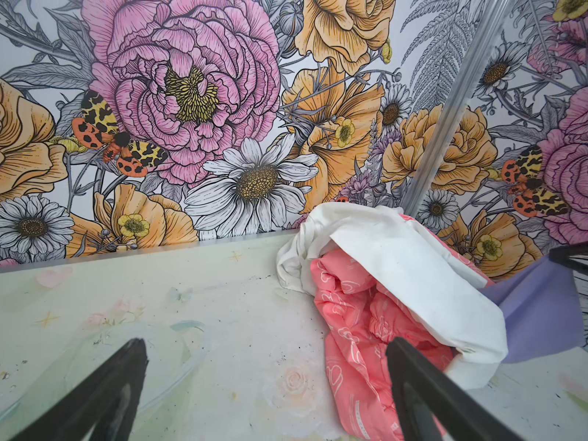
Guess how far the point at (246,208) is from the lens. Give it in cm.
61.4
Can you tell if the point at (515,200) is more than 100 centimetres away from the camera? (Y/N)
N.
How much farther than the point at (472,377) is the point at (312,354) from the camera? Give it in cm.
7.1
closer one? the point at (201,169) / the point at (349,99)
point at (201,169)
